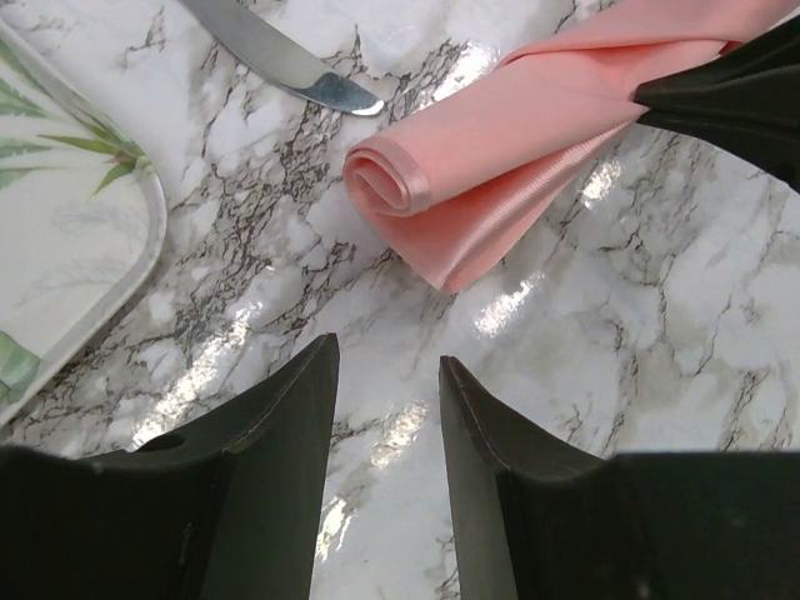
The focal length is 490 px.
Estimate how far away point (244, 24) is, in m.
0.232
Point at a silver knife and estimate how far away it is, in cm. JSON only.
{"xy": [284, 63], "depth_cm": 23.6}
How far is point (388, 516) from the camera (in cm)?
25.2
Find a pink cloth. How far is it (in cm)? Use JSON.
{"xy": [456, 180], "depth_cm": 17.6}
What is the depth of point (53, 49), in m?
0.215
